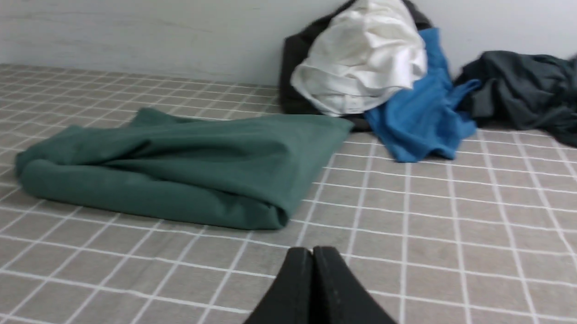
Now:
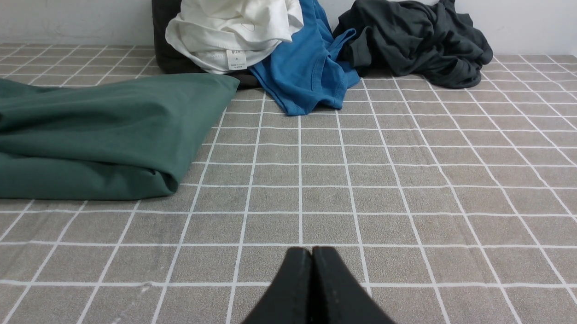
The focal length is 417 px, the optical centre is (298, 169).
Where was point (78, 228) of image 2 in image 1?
[197, 250]
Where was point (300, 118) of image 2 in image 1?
[409, 165]
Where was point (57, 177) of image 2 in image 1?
[187, 200]
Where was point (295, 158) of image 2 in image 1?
[402, 206]
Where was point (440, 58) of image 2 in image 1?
[571, 115]
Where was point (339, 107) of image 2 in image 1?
[452, 157]
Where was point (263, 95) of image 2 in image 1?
[373, 139]
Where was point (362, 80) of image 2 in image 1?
[479, 131]
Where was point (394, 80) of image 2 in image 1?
[515, 134]
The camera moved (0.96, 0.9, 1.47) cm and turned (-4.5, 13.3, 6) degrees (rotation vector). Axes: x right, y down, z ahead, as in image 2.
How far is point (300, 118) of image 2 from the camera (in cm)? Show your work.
Same point in image 1: (409, 165)
Lens distortion: small
Corrected for the turn = (409, 165) rotated by (4.5, -13.3, -6) degrees = (307, 126)
Shift in y = 126 - 118 = 8 px, too small to triangulate
Depth by eye ~ 51.9 cm
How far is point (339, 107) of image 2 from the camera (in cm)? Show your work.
Same point in image 1: (452, 157)
Lens distortion: small
Corrected for the turn = (452, 157) rotated by (4.5, -13.3, -6) degrees = (346, 115)
Shift in y = 115 - 107 = 8 px, too small to triangulate
Depth by eye ~ 53.5 cm
